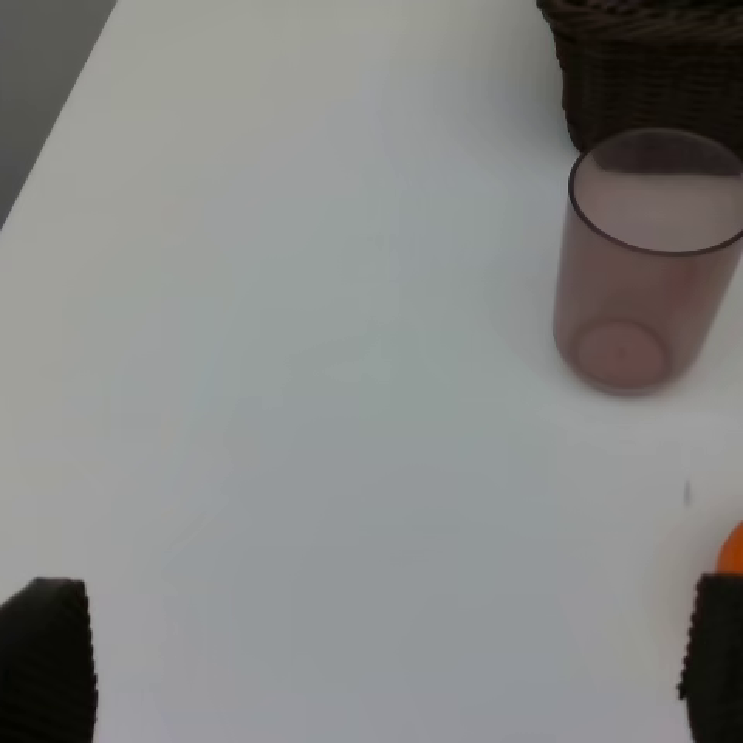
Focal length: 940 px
1. Should the operator aim the camera further right or left to frame the cup in the middle?
Right.
2. A card covers exactly one half of the image, right or left. Which half must it be if the cup is showing?
Left.
